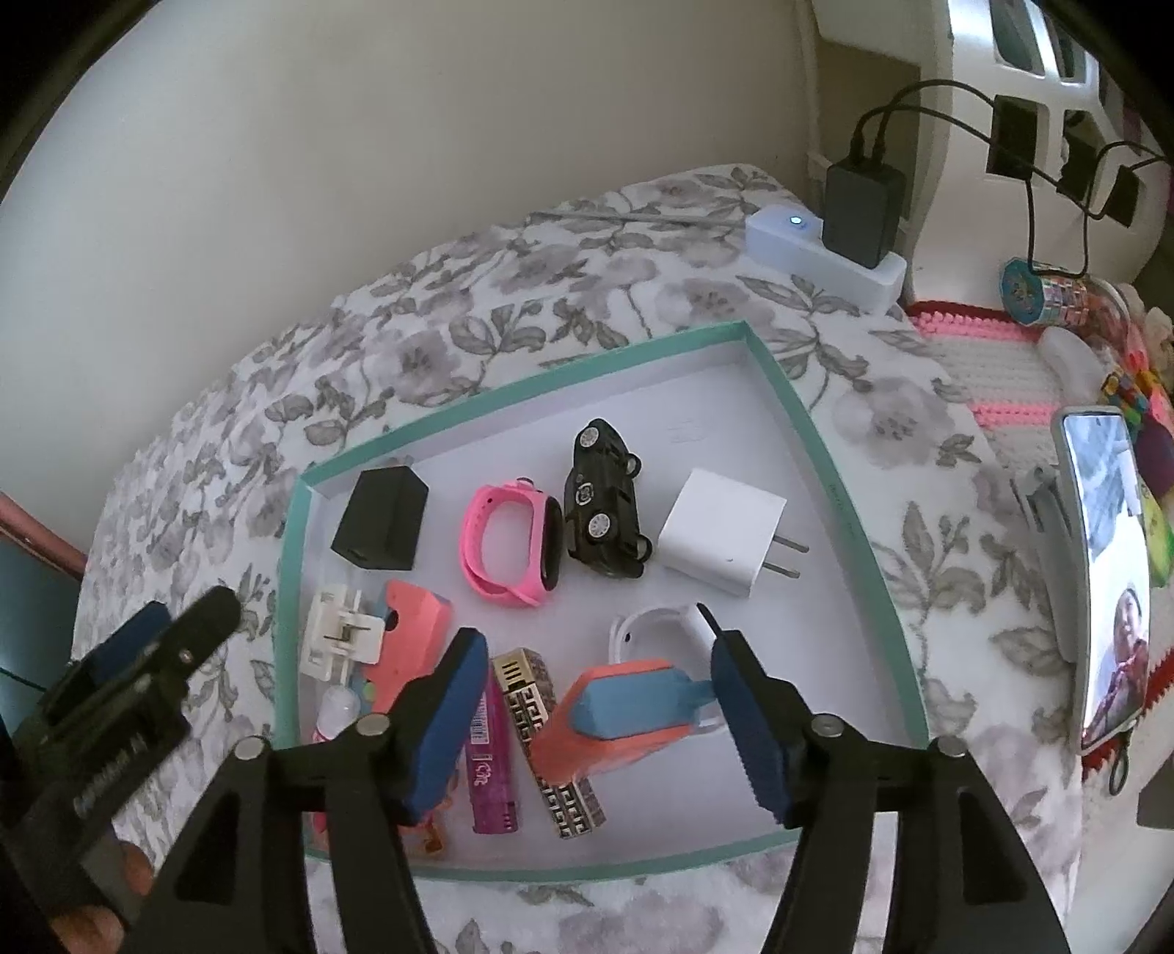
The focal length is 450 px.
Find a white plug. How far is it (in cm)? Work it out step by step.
Position in the image: (723, 533)
Edges: (715, 586), (755, 488)
Apparent size = √((755 - 715)² + (586 - 488)²) = 106 px
Real size ≈ 4.2 cm
Depth = focal length · real size / apparent size = 450 · 4.2 / 106 = 17.8 cm
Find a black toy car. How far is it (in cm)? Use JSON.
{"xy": [606, 507], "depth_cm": 18.2}
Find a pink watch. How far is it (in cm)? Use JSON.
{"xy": [514, 544], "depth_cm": 22.0}
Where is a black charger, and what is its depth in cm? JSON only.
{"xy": [382, 518], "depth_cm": 21.4}
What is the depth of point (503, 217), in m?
0.413
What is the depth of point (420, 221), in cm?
39.9
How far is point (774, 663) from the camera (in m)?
0.167
